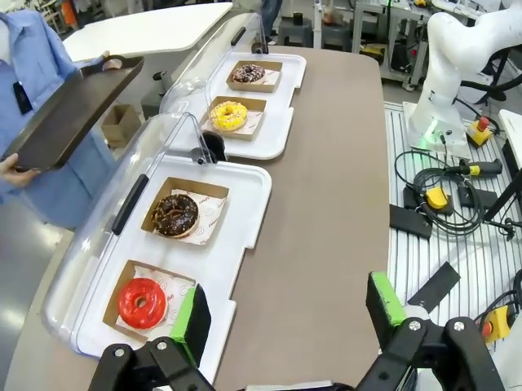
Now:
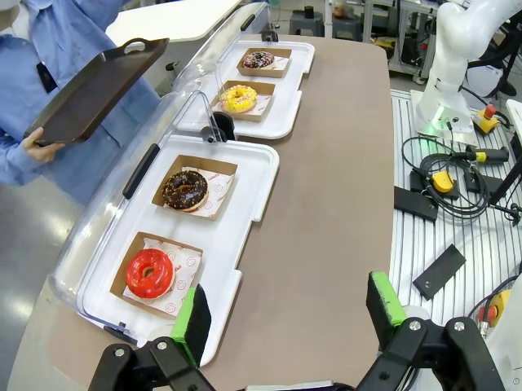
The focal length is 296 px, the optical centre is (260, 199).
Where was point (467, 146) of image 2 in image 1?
[461, 159]
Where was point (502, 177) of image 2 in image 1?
[496, 192]
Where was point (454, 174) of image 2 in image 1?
[448, 189]
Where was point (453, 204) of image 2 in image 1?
[447, 221]
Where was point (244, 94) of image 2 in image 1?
[234, 111]
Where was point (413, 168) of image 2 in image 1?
[407, 184]
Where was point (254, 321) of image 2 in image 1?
[250, 350]
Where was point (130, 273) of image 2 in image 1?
[122, 302]
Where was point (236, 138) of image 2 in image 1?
[226, 158]
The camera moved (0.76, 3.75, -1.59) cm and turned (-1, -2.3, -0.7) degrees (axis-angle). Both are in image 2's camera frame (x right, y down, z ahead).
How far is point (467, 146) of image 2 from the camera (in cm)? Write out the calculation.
In image 1: (461, 159)
Lens distortion: too large to triangulate
Estimated depth: about 74.0 cm
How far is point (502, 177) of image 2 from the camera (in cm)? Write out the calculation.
In image 1: (496, 192)
Lens distortion: too large to triangulate
Estimated depth: about 69.5 cm
